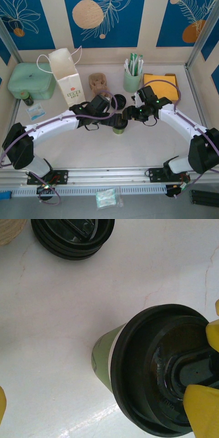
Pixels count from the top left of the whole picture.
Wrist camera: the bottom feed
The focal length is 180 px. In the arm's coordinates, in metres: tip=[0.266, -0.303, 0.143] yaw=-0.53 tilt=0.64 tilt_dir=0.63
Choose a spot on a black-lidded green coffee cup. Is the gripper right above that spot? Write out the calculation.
Black-lidded green coffee cup: pixel (145, 356)
Where the gripper would land: (64, 371)
Error right in the image ≈ 0.030 m
Error up in the image ≈ 0.021 m
Image right, in the arm's axes = (cos(yaw), sin(yaw)) = (cos(-0.53), sin(-0.53)) = (0.863, -0.506)
Image up, in the arm's axes = (-sin(yaw), cos(yaw)) = (0.506, 0.863)
Move = error right * image right + error up * image up = 0.030 * (0.863, -0.506) + 0.021 * (0.506, 0.863) = (0.037, 0.003) m
Target = tip + move = (0.266, -0.303) + (0.037, 0.003) = (0.303, -0.300) m
Distance to move = sqrt(0.037^2 + 0.003^2) = 0.037 m
Lined up (within 0.02 m)? 0.037 >= 0.02, so no
